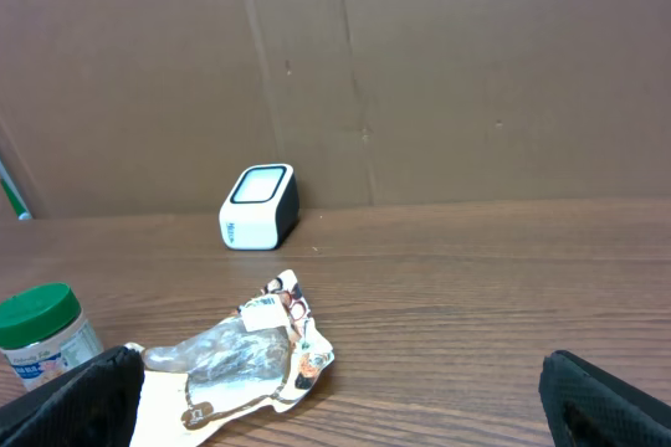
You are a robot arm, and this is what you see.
Say how far the tool tip is from the jar. Give it in inches.
Answer: The gap from the gripper tips to the jar is around 14.4 inches.
